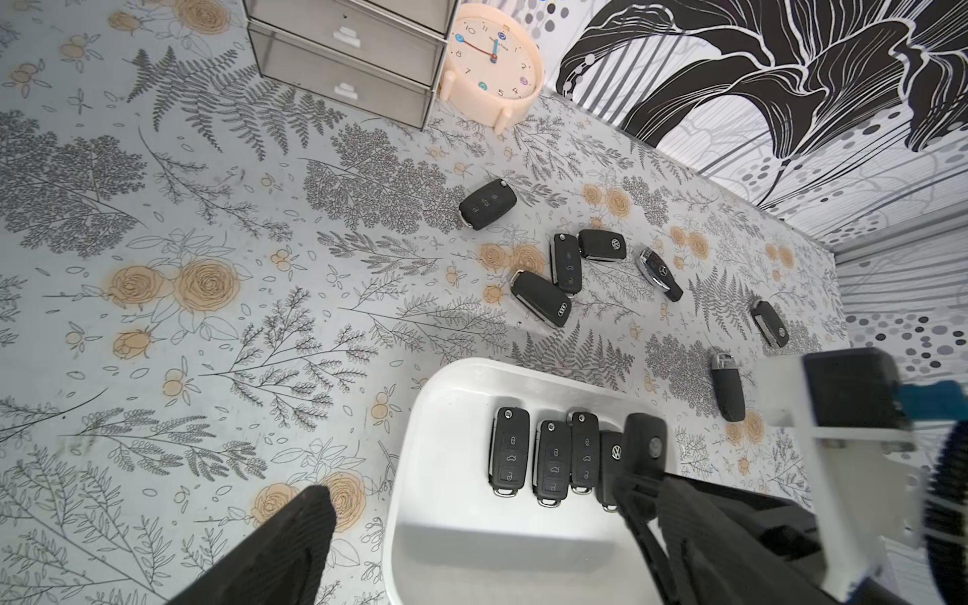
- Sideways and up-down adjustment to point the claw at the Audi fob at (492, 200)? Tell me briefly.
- Just 0.3 centimeters right and 1.8 centimeters up.
